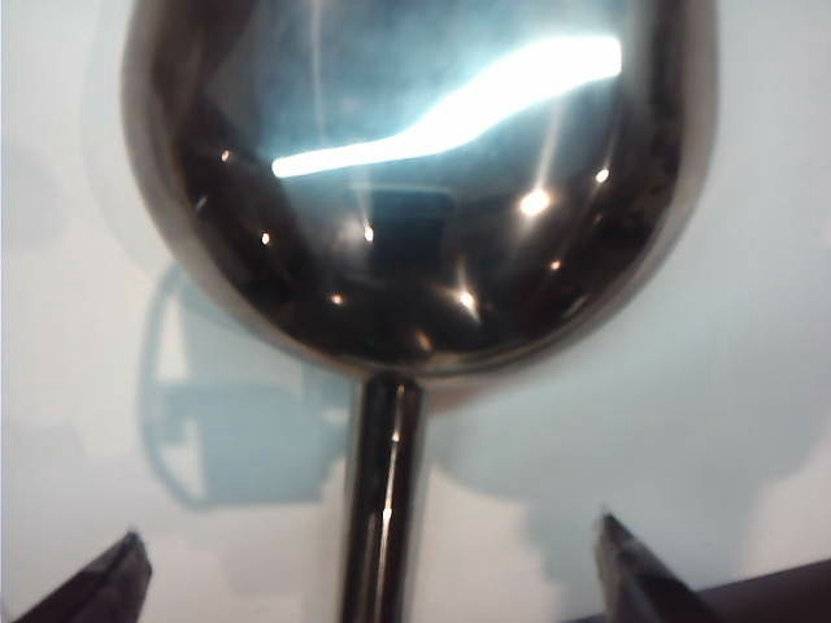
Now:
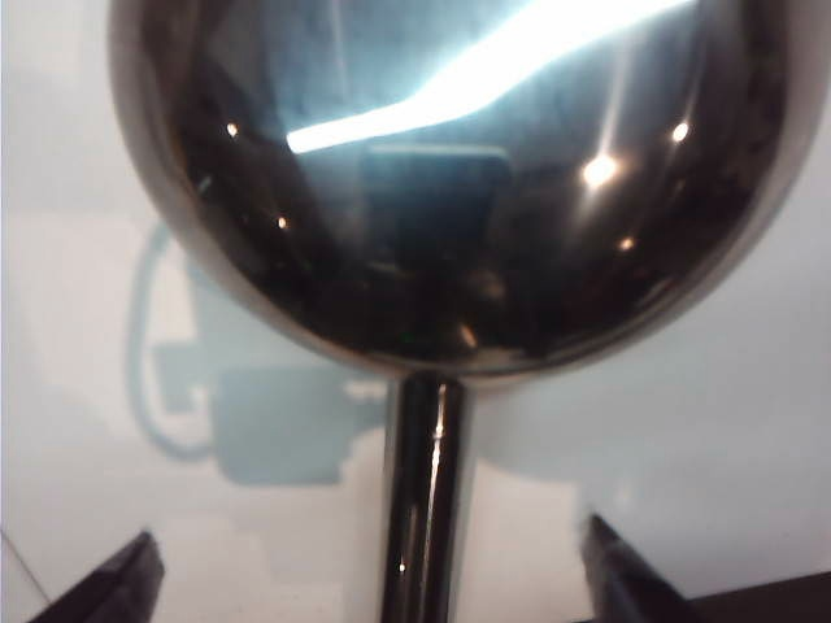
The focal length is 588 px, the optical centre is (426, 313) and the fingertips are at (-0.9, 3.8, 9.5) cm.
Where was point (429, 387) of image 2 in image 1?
[388, 389]
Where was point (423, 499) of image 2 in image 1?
[381, 503]
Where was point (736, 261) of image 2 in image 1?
[641, 283]
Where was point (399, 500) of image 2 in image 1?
[359, 504]
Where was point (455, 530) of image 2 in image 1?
[409, 533]
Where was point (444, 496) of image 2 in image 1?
[399, 498]
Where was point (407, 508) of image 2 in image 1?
[366, 513]
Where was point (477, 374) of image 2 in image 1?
[431, 375]
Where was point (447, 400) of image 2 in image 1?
[404, 401]
